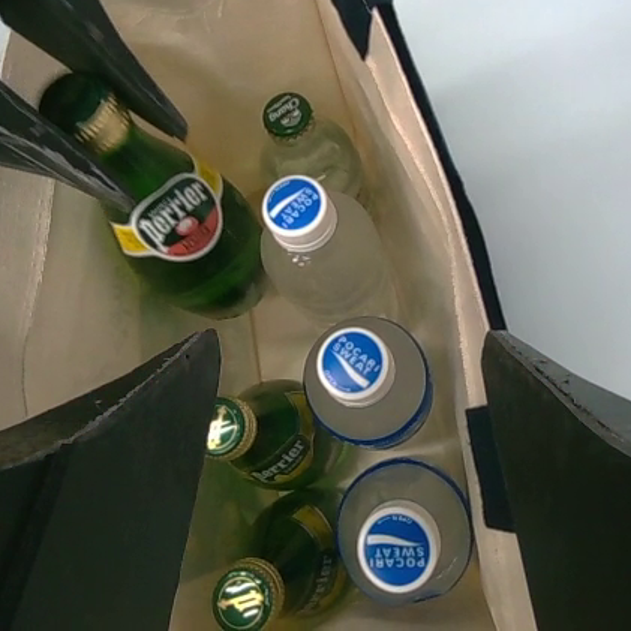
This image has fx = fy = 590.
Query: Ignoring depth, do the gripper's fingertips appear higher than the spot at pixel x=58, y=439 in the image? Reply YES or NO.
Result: YES
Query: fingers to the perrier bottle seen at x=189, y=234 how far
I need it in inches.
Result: around 5.2 inches
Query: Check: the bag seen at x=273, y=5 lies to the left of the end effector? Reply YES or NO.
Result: YES
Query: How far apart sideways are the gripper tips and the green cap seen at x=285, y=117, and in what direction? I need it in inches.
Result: 1.4 inches to the left
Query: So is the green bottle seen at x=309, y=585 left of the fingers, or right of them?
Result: left
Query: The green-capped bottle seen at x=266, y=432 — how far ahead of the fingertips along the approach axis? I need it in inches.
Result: around 1.7 inches
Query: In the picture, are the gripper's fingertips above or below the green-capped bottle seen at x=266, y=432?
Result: above
